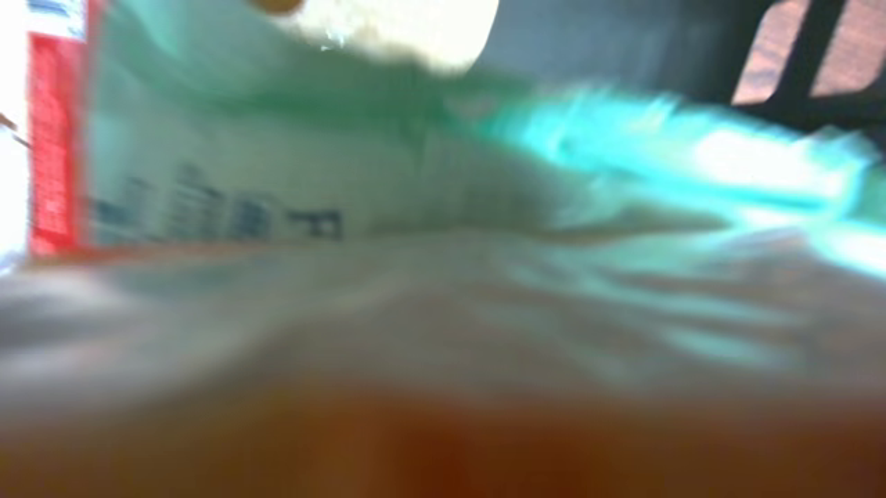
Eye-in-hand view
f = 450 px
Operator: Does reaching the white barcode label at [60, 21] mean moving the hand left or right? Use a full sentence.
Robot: To bring the tool in line with the white barcode label at [60, 21], nudge it left.
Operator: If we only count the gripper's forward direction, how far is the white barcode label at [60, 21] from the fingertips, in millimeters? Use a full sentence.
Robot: Looking down the gripper's axis, the fingertips are behind the white barcode label at [60, 21] by 37 mm.
